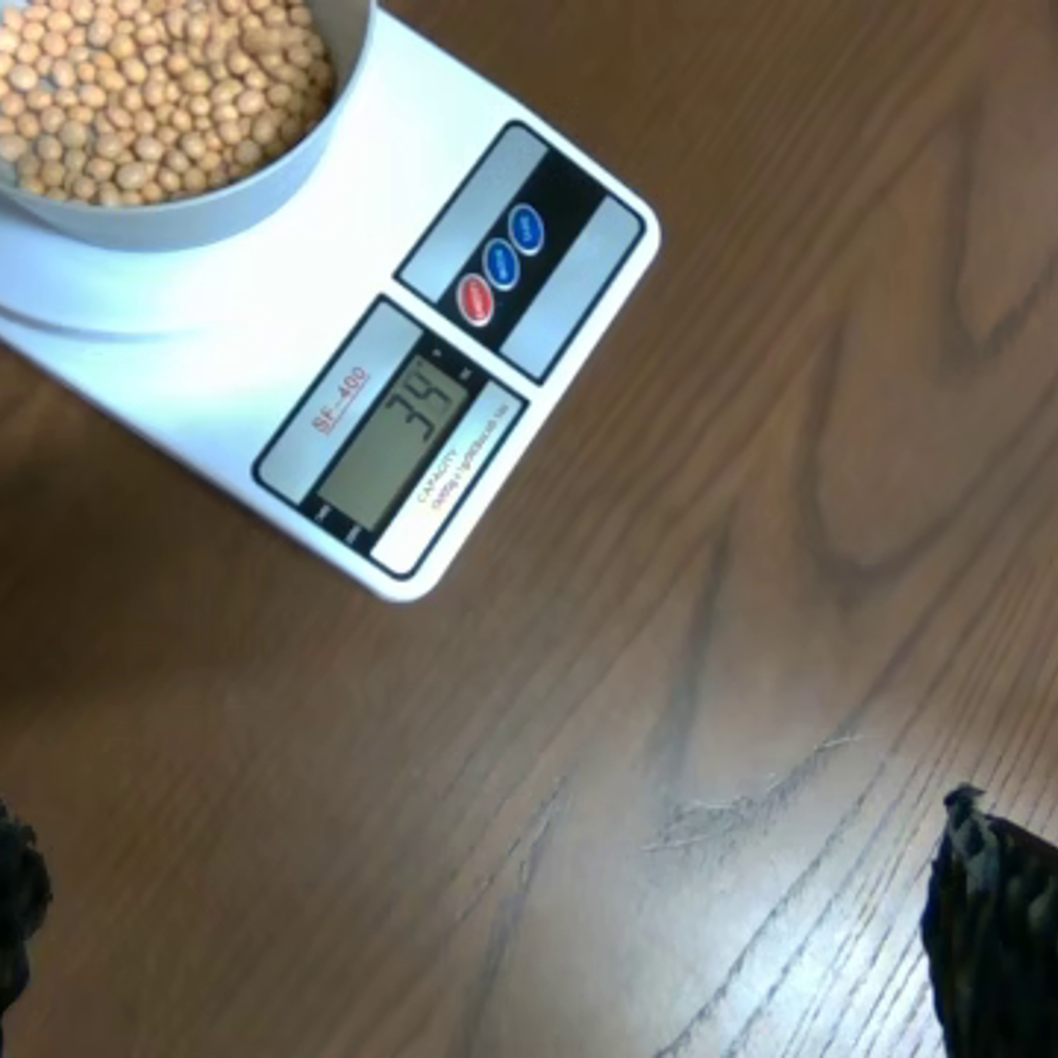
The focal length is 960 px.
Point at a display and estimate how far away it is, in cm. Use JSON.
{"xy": [409, 421], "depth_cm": 28.1}
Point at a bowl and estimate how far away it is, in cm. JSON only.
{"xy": [207, 218], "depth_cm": 22.9}
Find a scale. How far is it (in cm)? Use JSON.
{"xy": [339, 354], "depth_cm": 27.7}
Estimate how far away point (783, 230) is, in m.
0.331
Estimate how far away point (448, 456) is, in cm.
28.2
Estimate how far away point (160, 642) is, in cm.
27.8
